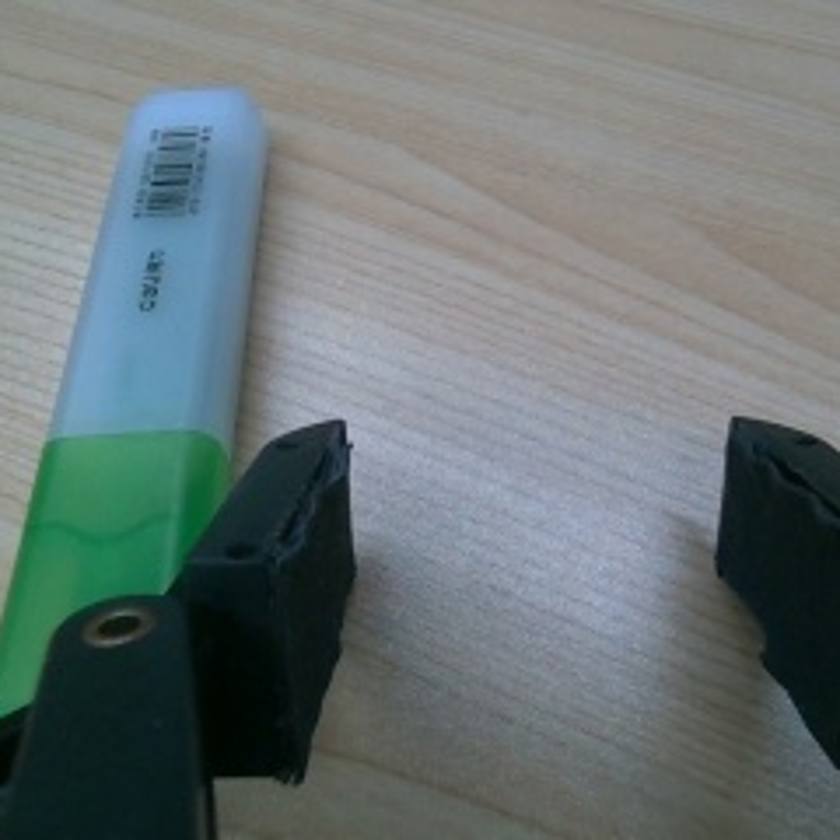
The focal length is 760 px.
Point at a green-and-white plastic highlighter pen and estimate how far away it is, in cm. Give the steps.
Pixel: (134, 463)
Edges: (61, 394), (230, 438)
Size in the image = sqrt((230 - 61)**2 + (438 - 394)**2) = 175 px
Real size ~ 2.5 cm
Depth = focal length * real size / size in the image = 760 * 2.5 / 175 = 10.9 cm
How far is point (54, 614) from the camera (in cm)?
9.2
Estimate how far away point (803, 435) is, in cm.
8.6
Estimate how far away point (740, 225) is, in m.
0.146
